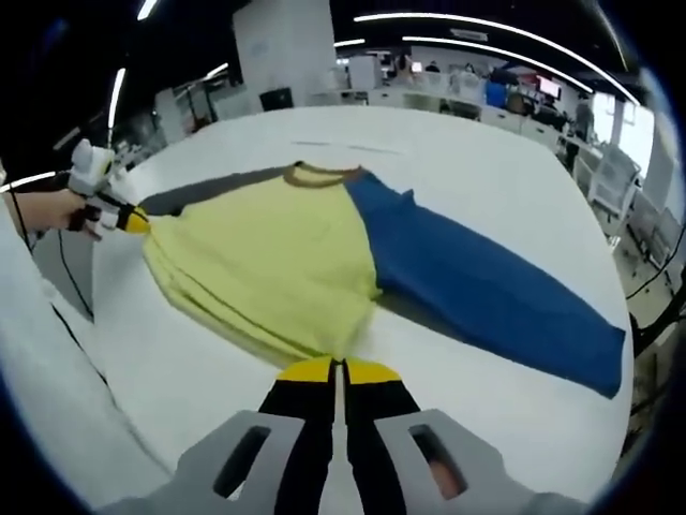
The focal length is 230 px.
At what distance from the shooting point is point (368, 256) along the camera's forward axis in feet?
0.66

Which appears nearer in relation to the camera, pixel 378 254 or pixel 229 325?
pixel 229 325

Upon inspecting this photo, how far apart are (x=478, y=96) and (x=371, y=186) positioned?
2240 mm

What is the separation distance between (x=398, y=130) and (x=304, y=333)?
568 mm

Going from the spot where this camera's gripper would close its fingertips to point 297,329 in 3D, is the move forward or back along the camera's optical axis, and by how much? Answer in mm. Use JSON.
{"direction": "forward", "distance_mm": 31}

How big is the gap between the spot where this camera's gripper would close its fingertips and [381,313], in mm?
46

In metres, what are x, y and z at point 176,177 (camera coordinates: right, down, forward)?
(-0.487, -0.241, 0.520)

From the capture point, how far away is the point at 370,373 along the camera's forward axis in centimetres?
9.4

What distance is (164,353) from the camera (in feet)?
0.49

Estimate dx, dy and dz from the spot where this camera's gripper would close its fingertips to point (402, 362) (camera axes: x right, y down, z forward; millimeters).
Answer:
(31, 14, 10)

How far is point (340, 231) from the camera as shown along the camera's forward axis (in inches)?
9.32

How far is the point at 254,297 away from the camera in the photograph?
184mm

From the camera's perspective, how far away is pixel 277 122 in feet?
2.64

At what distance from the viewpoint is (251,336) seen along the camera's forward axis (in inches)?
6.28

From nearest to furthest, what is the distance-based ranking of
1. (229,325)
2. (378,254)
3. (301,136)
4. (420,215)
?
(229,325), (378,254), (420,215), (301,136)

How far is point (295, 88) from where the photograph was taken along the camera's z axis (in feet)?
7.59

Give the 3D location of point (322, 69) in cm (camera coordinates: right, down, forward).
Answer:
(-24.0, -262.0, 233.9)

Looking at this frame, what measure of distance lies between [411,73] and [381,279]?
4899 mm

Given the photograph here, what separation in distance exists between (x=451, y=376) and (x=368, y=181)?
0.26m

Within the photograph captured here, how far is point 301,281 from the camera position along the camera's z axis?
0.19 metres

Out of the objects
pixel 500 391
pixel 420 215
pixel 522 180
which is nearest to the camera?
pixel 500 391

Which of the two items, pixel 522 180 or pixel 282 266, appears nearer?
pixel 282 266

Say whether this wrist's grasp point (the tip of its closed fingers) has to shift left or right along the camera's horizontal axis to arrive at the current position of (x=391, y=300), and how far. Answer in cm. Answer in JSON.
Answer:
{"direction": "right", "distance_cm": 3.0}

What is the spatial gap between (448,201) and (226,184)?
1.255ft

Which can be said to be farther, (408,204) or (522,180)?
(522,180)

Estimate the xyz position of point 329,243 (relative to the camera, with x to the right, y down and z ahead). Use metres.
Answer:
(-0.010, -0.015, 0.224)

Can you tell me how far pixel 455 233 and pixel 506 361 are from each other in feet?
0.46
